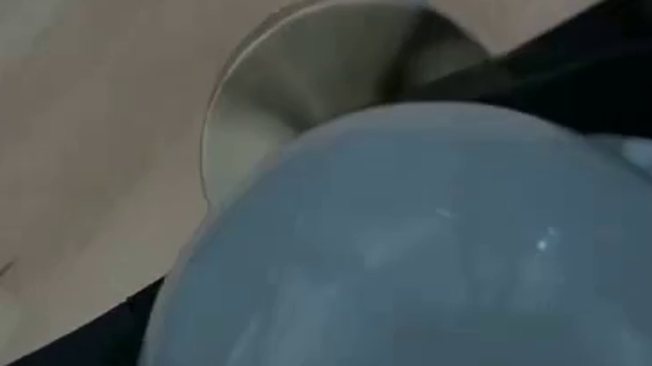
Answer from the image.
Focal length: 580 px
distance left right from fingers to the white frosted lightbulb at column 461, row 293? [mm]
Probably 2 mm to the right.
